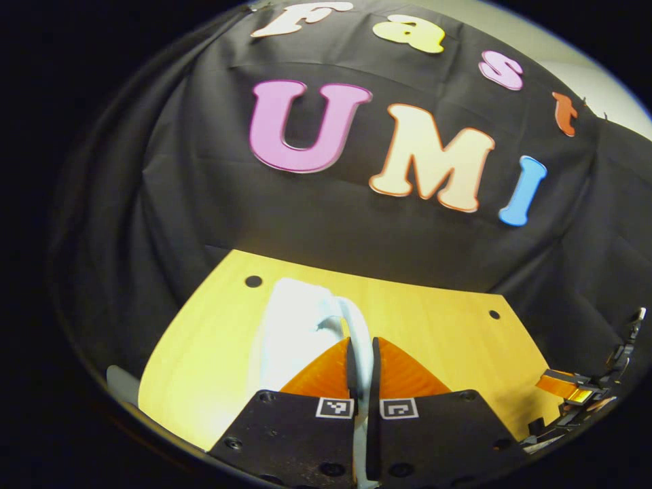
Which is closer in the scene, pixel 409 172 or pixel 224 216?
pixel 409 172

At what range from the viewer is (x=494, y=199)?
540 millimetres

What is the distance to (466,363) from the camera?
40.4 centimetres

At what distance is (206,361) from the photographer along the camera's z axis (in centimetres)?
35.5

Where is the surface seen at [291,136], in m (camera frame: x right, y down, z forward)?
(-0.108, -0.335, 0.529)

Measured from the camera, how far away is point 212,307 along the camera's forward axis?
504 millimetres

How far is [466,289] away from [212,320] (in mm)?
934

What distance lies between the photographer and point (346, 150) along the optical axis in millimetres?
532

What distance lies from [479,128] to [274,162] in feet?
2.026

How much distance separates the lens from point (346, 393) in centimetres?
7.3

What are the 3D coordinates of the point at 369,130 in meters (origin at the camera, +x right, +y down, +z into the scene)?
(0.099, -0.345, 0.498)

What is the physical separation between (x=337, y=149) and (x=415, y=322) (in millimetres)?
597

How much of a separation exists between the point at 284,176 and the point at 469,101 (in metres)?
0.619

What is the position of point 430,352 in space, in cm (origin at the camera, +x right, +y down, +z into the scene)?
(25.5, 32.2, 44.9)

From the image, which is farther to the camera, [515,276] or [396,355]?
[515,276]

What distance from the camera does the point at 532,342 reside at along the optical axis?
427mm

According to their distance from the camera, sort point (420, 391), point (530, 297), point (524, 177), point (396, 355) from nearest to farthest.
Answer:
point (420, 391), point (396, 355), point (524, 177), point (530, 297)

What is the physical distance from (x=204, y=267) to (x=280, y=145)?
0.612 m

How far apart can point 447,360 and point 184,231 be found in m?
0.983

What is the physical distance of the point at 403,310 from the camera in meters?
0.598

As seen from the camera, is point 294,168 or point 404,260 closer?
point 294,168

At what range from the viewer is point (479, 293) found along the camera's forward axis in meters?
0.698

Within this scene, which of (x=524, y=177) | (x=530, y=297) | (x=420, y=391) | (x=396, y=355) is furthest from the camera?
(x=530, y=297)
